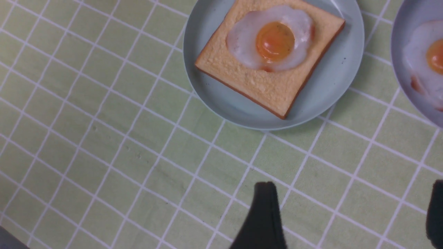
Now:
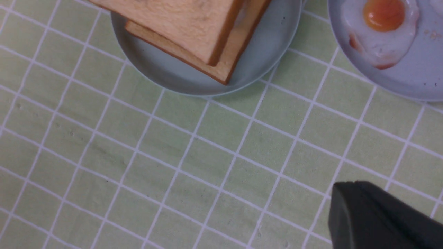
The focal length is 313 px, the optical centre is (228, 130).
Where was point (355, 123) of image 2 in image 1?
[415, 165]
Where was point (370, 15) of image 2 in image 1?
[434, 58]
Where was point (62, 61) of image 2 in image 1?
[136, 91]
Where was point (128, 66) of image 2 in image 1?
[193, 98]
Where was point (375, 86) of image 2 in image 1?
[437, 129]
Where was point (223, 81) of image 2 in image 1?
[282, 116]
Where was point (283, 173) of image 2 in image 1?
[339, 210]
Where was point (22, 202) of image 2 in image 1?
[89, 216]
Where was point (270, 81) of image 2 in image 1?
[328, 118]
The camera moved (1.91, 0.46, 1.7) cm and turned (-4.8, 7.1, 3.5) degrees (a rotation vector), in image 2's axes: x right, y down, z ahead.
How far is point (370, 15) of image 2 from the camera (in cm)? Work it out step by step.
Same point in image 1: (434, 58)
Lens distortion: small
Without the rotation = (434, 58) rotated by (4.8, -7.1, -3.5) degrees = (381, 25)
Parallax in x = 381 - 370 = 11 px
Pixels from centre = 381 - 228 = 153 px
Depth = (focal length * move right - pixels from centre * move ahead) / parallax = (313 * 1.91 - 153 * 1.7) / 11 = (597.83 - 260.1) / 11 = 337.73 / 11 = 30.7 cm
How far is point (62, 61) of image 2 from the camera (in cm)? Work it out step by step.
Same point in image 1: (136, 91)
Lens distortion: small
Without the rotation = (136, 91) rotated by (4.8, -7.1, -3.5) degrees = (87, 69)
Parallax in x = 87 - 62 = 25 px
Pixels from centre = 87 - 228 = -141 px
Depth = (focal length * move right - pixels from centre * move ahead) / parallax = (313 * 1.91 - (-141) * 1.7) / 25 = (597.83 - (-239.7)) / 25 = 837.53 / 25 = 33.5 cm
